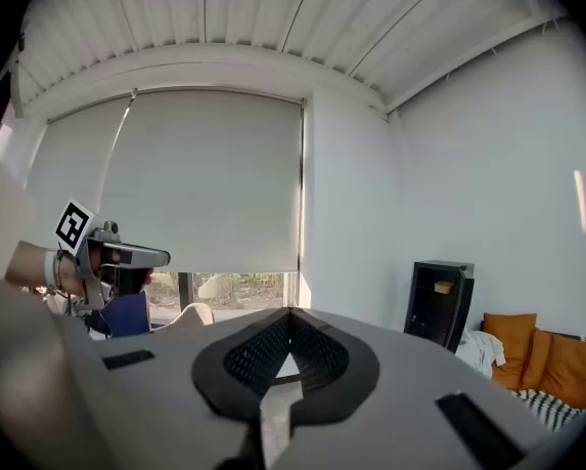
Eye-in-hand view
Query: Find a roller blind and give the pixel.
Result: (212, 181)
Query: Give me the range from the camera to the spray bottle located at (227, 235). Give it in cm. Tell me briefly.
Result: No spray bottle in view, so I can't say.
